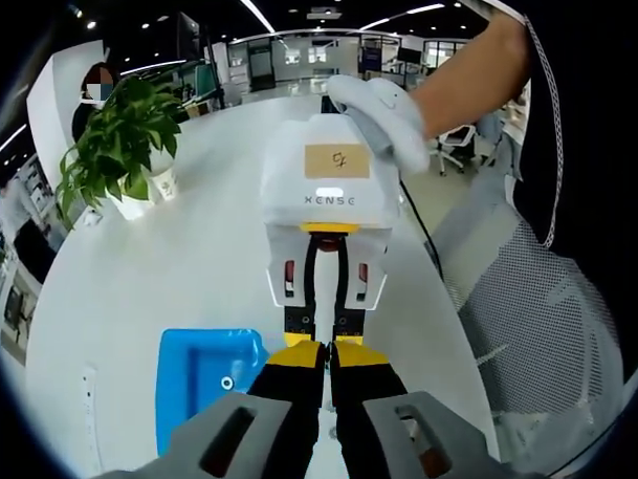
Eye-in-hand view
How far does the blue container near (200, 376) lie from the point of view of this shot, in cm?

19.8 cm

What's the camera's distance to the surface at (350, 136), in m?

0.087 m

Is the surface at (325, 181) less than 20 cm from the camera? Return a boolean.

true

